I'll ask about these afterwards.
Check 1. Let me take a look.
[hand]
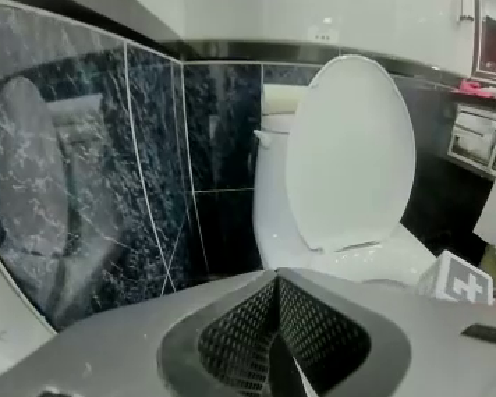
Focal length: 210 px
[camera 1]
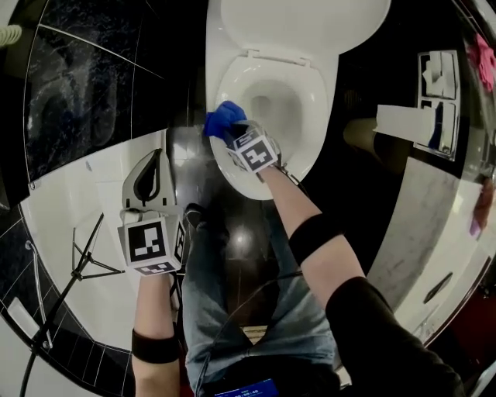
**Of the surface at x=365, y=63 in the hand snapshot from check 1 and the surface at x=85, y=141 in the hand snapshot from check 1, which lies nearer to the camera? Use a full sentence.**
Of the surface at x=365, y=63 in the hand snapshot from check 1 and the surface at x=85, y=141 in the hand snapshot from check 1, the lower depth value goes to the surface at x=85, y=141 in the hand snapshot from check 1.

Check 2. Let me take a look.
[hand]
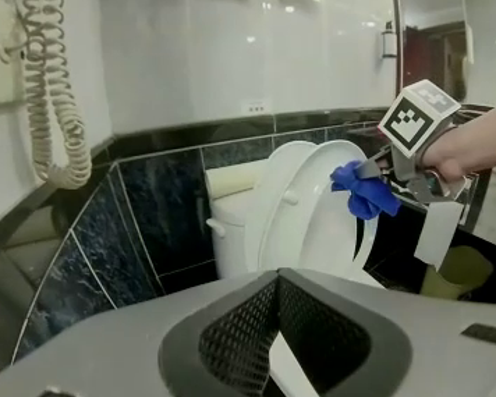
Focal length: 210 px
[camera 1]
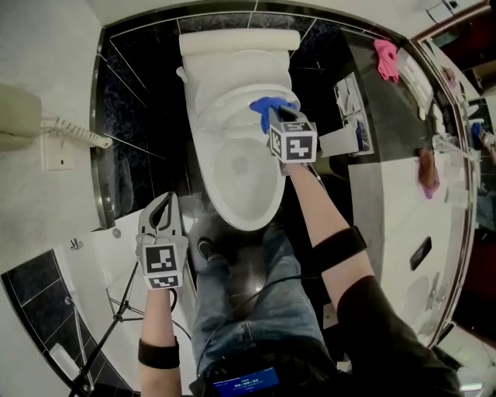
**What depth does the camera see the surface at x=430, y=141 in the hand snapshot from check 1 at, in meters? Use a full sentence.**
Along the camera's viewing axis, the surface at x=430, y=141 in the hand snapshot from check 1 is 0.560 meters out.

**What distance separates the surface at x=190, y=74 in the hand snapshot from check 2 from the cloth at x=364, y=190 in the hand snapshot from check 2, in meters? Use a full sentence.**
A straight line from the surface at x=190, y=74 in the hand snapshot from check 2 to the cloth at x=364, y=190 in the hand snapshot from check 2 would be 0.503 meters long.

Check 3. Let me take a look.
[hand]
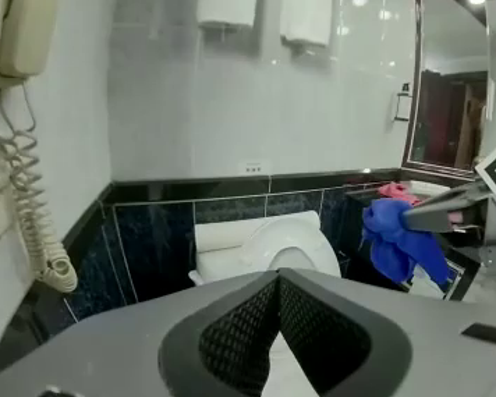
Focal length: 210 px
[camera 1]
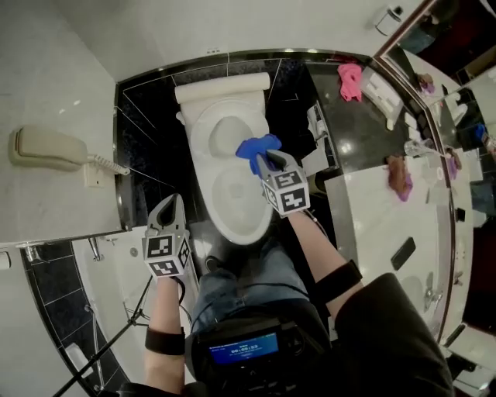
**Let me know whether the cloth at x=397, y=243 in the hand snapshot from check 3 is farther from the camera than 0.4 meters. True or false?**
false

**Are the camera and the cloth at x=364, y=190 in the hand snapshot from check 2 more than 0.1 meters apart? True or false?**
true

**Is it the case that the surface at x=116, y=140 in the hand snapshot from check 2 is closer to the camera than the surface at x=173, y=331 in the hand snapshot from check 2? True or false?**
false

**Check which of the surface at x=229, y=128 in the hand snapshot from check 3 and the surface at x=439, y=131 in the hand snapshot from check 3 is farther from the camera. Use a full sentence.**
Of the surface at x=229, y=128 in the hand snapshot from check 3 and the surface at x=439, y=131 in the hand snapshot from check 3, the one sitting further away is the surface at x=439, y=131 in the hand snapshot from check 3.

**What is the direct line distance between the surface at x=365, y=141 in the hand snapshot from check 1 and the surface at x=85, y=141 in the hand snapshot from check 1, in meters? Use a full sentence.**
Measured point to point, the surface at x=365, y=141 in the hand snapshot from check 1 and the surface at x=85, y=141 in the hand snapshot from check 1 are 0.499 meters apart.

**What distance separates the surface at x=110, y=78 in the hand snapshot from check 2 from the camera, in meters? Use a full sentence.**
The depth at the surface at x=110, y=78 in the hand snapshot from check 2 is 0.427 meters.

